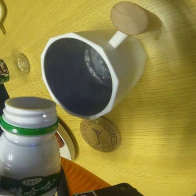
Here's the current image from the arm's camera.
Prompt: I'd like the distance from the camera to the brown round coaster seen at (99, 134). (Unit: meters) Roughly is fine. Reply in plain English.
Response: In camera coordinates, the brown round coaster seen at (99, 134) has a depth of 0.29 meters.

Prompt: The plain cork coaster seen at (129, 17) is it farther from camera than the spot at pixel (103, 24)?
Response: No

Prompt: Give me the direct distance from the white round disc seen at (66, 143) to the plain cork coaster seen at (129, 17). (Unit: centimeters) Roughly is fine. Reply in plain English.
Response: Straight-line distance, the white round disc seen at (66, 143) to the plain cork coaster seen at (129, 17): 34 centimeters.

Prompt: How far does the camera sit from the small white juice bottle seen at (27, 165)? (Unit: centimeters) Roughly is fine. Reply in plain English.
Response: Measured from the camera, the small white juice bottle seen at (27, 165) is 8 centimeters away.

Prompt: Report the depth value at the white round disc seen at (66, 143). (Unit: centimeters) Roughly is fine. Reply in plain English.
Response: From the lens, the white round disc seen at (66, 143) is about 35 centimeters away.

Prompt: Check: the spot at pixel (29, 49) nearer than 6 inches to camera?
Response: No

